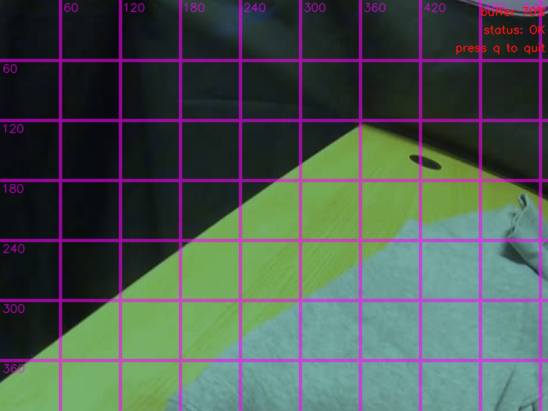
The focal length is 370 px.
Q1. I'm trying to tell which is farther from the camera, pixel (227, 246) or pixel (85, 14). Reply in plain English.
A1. My answer is pixel (85, 14).

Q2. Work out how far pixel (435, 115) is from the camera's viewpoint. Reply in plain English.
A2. Around 60.2 cm.

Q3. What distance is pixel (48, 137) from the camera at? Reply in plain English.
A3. It's about 41.8 cm away.

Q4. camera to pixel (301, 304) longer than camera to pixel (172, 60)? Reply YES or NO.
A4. NO.

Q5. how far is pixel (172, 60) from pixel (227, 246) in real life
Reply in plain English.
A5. Looks like 48.6 cm.

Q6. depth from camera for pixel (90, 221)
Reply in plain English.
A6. That's 55.0 cm.

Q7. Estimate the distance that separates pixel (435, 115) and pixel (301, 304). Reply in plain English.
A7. The distance is about 54.5 cm.

